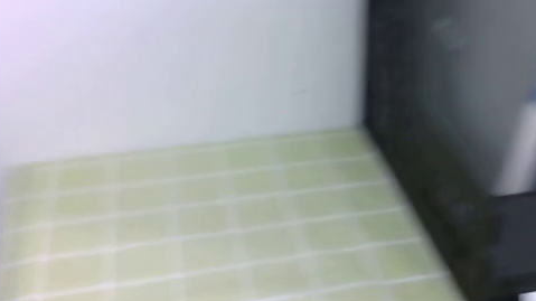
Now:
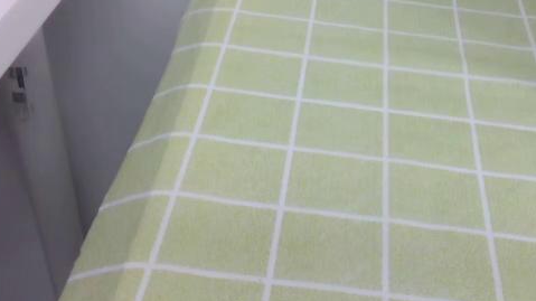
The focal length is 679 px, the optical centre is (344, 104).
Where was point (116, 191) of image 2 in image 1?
out of view
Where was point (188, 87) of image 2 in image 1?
out of view
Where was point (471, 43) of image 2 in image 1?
[255, 264]
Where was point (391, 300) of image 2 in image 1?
out of view
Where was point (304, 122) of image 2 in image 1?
out of view
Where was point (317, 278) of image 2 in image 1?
out of view
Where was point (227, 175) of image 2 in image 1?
out of view
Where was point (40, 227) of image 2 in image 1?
out of view
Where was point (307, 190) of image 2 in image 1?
out of view
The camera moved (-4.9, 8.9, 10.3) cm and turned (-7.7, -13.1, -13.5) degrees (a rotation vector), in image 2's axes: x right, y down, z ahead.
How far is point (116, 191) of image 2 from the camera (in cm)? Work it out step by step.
Same point in image 1: out of view, so can't triangulate
Depth ≈ 31.8 cm
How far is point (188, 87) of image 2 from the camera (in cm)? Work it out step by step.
Same point in image 1: out of view, so can't triangulate
Depth ≈ 37.9 cm
